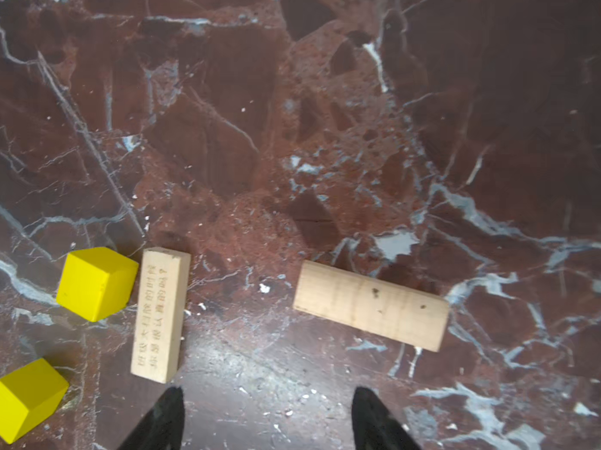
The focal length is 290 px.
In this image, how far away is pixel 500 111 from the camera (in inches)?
6.44

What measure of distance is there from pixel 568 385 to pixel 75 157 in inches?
12.37

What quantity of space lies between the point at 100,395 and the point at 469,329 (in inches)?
9.46

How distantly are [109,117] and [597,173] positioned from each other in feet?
0.90

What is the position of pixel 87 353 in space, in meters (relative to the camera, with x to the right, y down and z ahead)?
(-0.152, 0.086, 0.187)

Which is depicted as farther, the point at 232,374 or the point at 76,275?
the point at 232,374

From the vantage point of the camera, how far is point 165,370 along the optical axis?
167 mm

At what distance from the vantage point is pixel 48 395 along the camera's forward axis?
0.17 m

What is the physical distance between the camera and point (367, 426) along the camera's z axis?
0.267 ft

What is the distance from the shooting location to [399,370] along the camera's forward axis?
0.17 meters

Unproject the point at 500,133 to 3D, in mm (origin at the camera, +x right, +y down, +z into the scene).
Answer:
(100, -44, 164)

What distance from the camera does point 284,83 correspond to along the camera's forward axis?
0.17m

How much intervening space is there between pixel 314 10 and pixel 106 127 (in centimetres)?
14.6

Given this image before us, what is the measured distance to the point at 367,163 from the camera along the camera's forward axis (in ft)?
0.55

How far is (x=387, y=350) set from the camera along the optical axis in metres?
0.17

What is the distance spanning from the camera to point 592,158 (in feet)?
0.53

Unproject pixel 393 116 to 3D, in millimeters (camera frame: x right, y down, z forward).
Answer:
(49, -55, 167)

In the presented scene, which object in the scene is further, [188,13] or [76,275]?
[188,13]

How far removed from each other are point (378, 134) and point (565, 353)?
0.14m

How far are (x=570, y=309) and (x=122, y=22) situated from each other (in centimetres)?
29.7
